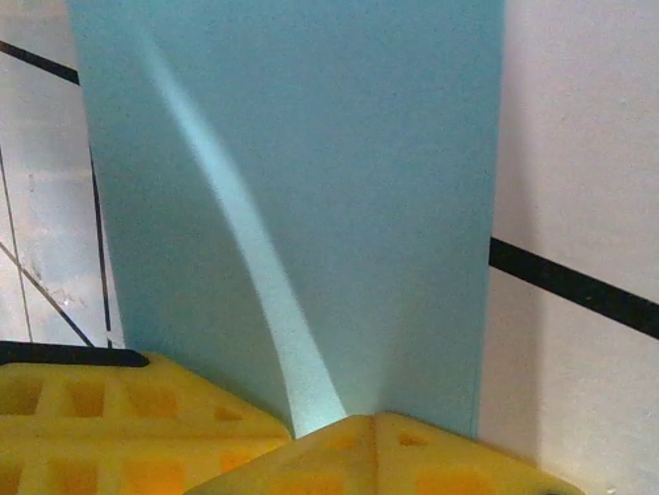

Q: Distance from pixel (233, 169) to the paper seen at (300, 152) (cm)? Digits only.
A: 2
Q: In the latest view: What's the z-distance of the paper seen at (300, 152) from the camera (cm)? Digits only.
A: 8
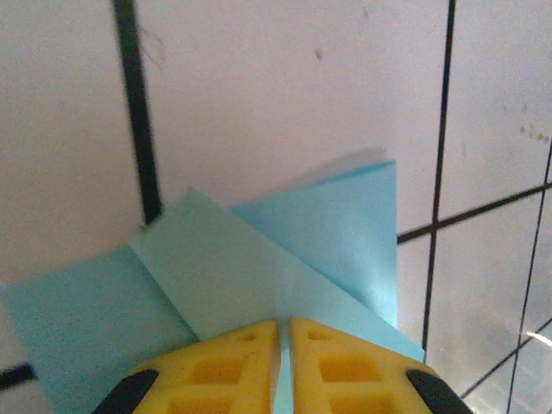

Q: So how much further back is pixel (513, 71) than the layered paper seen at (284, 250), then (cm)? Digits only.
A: 5
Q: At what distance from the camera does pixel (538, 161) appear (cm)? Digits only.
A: 17
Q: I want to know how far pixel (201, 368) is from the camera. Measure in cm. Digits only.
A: 7
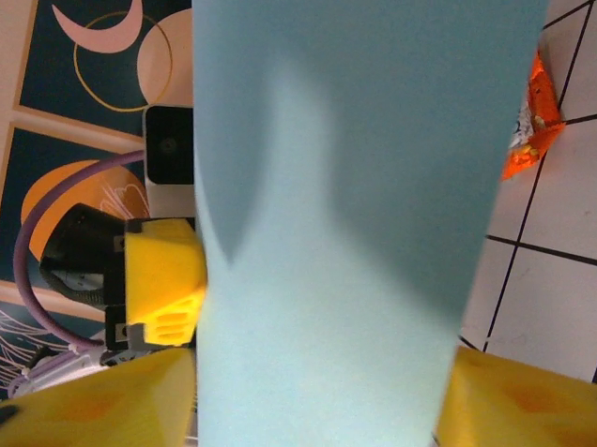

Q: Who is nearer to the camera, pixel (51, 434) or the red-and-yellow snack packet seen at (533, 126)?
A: pixel (51, 434)
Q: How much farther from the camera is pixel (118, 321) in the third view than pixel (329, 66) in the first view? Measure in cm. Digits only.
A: 12
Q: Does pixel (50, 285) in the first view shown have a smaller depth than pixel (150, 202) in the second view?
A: Nope.
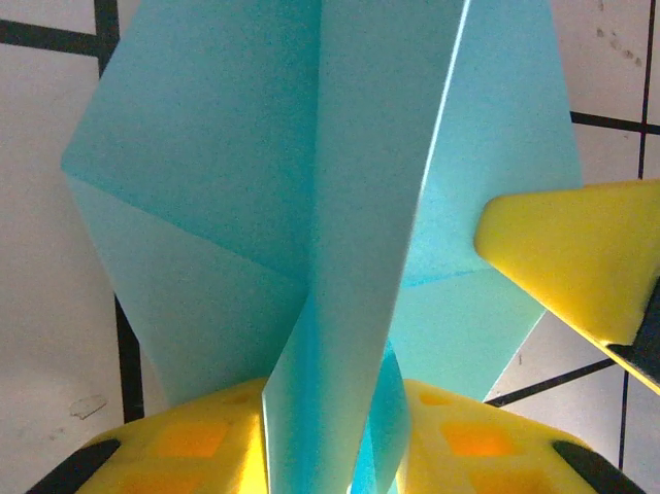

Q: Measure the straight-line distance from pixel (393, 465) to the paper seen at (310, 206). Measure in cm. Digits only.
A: 6
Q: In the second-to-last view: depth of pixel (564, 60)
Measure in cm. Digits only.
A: 30
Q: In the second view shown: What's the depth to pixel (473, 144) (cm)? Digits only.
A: 13
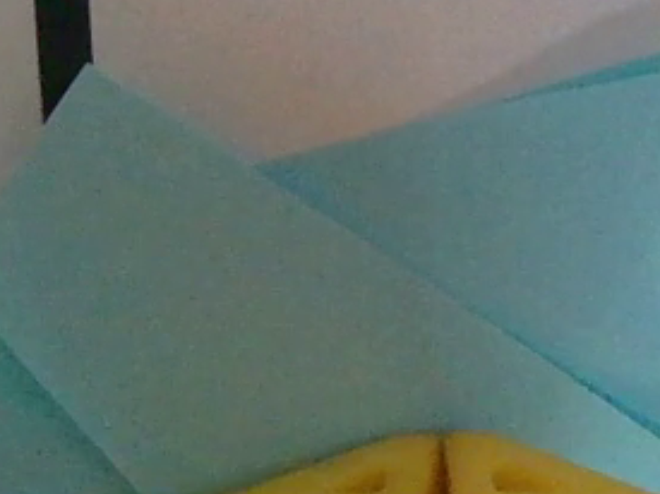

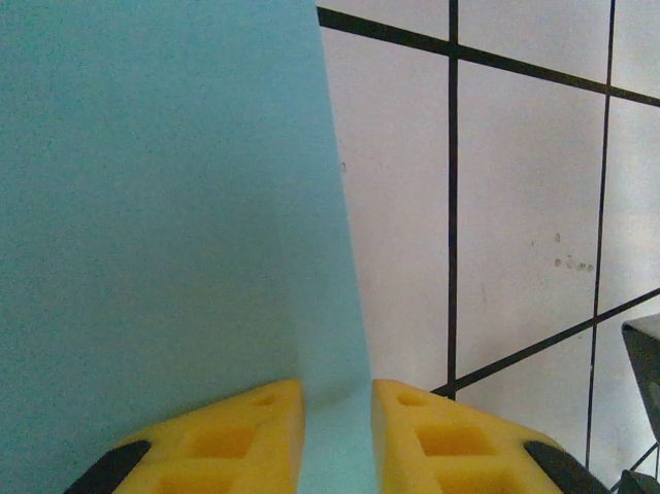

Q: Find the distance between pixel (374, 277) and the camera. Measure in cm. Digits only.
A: 10
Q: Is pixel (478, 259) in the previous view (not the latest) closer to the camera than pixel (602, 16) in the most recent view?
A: Yep.
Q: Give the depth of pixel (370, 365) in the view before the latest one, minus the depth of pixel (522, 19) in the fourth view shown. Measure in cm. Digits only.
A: -4
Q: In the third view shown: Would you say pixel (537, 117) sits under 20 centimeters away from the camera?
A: Nope.
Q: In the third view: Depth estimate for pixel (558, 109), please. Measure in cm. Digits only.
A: 30
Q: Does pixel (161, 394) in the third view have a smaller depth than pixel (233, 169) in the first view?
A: Yep.
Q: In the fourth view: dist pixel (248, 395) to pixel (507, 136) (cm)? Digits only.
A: 11
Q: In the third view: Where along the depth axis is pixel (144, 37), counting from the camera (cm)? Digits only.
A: 61
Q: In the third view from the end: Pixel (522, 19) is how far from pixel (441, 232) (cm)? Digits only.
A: 8
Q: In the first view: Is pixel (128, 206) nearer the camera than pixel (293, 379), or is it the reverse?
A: pixel (293, 379)
